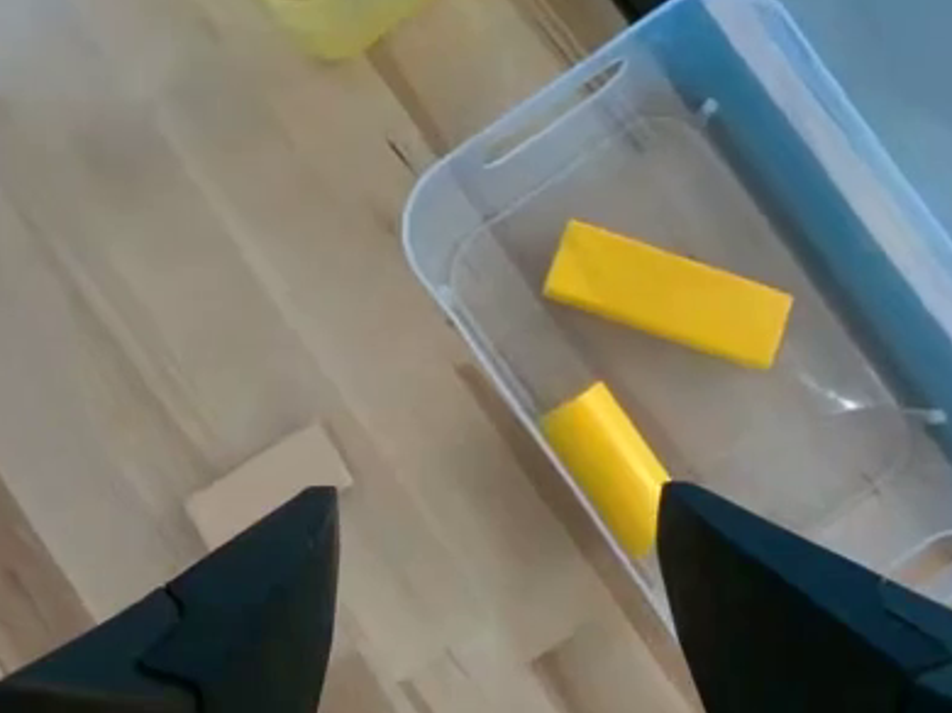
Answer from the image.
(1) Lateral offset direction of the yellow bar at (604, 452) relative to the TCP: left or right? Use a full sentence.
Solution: To grasp the yellow bar at (604, 452), the jaws have to slide right.
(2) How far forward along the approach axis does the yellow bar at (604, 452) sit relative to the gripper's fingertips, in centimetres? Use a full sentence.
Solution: The approach depth from the fingertips to the yellow bar at (604, 452) is about 16.4 centimetres.
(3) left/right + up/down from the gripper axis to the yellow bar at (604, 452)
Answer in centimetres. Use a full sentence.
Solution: To line the gripper up with the yellow bar at (604, 452) in its own frame, it should move 5.2 centimetres right and 7.0 centimetres down.
